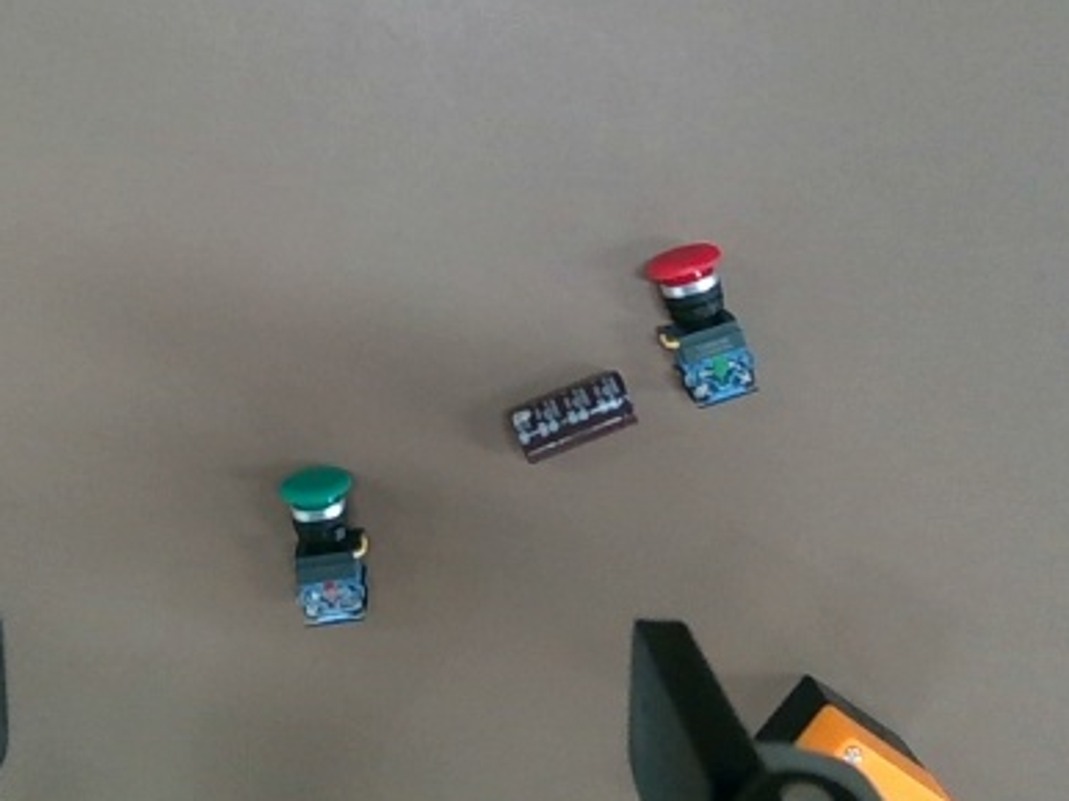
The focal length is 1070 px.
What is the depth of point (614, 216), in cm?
56.4
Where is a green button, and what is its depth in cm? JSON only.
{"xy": [310, 490], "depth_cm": 55.9}
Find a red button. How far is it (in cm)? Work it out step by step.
Position in the image: (683, 266)
Opposite edges: (647, 274), (719, 256)
Size in pixels = √((719 − 647)² + (274 − 256)²) = 74 px
Physical size ≈ 3.7 cm
Depth = focal length × physical size / size in pixels = 1070 × 3.7 / 74 = 53.5 cm
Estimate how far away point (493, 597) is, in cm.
59.1
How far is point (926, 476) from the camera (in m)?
0.576
